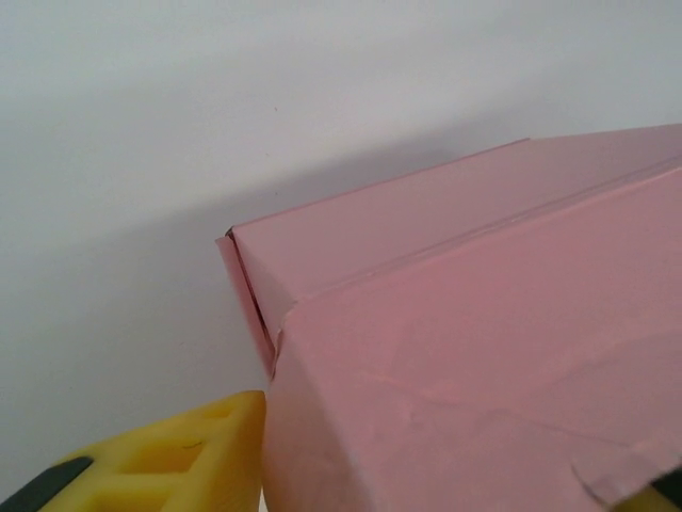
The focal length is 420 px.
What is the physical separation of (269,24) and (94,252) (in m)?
0.17

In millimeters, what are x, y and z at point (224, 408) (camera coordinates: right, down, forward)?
(-23, 30, 83)

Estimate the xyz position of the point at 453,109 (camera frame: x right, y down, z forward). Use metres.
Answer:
(0.069, -0.088, 0.251)

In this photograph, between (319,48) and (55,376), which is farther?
(319,48)

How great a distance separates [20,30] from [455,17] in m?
0.26

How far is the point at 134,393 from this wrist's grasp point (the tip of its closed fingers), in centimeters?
11.0

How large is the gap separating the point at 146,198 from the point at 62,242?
0.04 metres

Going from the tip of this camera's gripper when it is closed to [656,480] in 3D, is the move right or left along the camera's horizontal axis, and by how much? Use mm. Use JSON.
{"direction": "right", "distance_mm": 40}

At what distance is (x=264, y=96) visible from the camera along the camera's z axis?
23.1cm

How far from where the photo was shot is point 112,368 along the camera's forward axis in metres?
0.17

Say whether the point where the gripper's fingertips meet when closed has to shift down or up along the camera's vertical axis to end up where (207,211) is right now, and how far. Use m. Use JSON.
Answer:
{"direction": "up", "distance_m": 0.056}

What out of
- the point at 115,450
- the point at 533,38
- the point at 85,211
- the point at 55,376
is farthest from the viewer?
the point at 533,38

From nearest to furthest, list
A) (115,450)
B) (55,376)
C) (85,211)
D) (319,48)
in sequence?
1. (115,450)
2. (55,376)
3. (85,211)
4. (319,48)

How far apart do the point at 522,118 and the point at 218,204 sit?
0.624 feet

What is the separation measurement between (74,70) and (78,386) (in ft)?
0.53

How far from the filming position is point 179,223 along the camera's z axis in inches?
7.64

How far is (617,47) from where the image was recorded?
0.30 metres

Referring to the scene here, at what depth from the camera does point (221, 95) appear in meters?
0.23

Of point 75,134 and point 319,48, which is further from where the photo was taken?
point 319,48

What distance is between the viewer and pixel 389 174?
22.4cm

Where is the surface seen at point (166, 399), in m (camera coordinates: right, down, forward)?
(-0.068, 0.057, 0.164)

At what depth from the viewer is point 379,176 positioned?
22.3 centimetres

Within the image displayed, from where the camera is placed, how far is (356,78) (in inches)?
9.74

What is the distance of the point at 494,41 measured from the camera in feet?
0.92

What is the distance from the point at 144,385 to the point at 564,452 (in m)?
0.16

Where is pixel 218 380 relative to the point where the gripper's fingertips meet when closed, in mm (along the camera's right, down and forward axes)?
(-51, 16, 77)

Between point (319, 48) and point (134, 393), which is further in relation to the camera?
point (319, 48)
